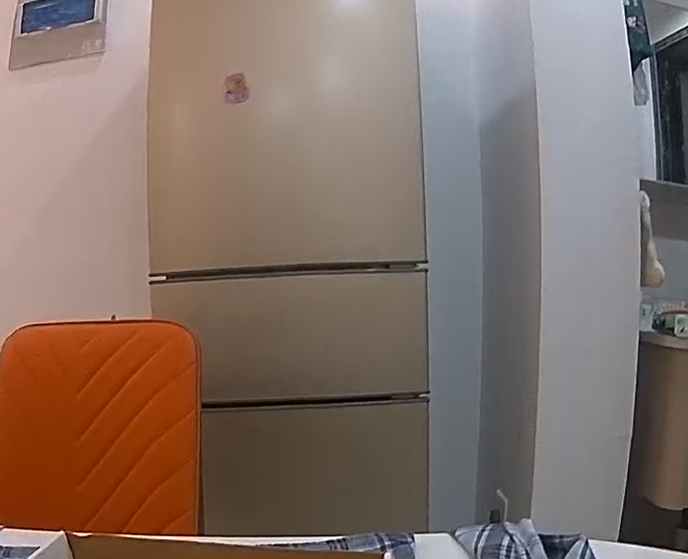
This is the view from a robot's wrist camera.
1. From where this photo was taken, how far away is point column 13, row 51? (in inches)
Roughly 61.9 in.
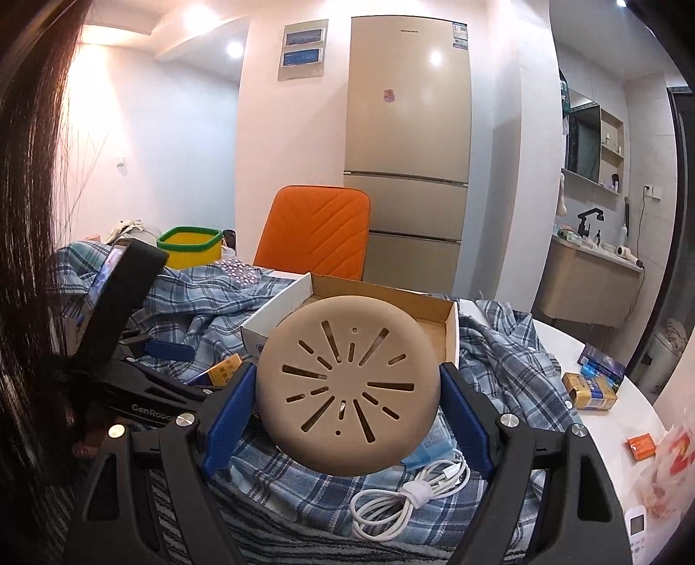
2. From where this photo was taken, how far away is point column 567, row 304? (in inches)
Roughly 41.8 in.
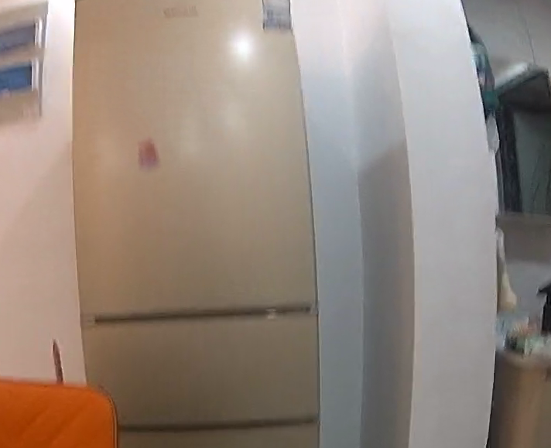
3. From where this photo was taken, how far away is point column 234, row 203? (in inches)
Roughly 39.5 in.
